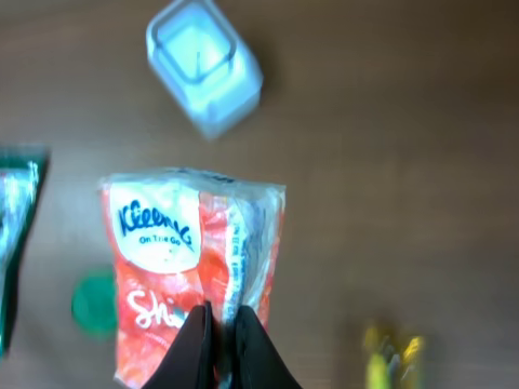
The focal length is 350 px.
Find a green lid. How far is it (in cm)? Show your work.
Location: (93, 304)
Endpoints: (92, 274), (95, 335)
Span in the image = sqrt((95 - 92)**2 + (335 - 274)**2) = 61 px
Actual span ~ 7.5 cm
Distance = focal length * actual span / span in the image = 350 * 7.5 / 61 = 43.0 cm
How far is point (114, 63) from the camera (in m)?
0.520
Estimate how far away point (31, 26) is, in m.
0.579
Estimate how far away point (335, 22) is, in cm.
44.5
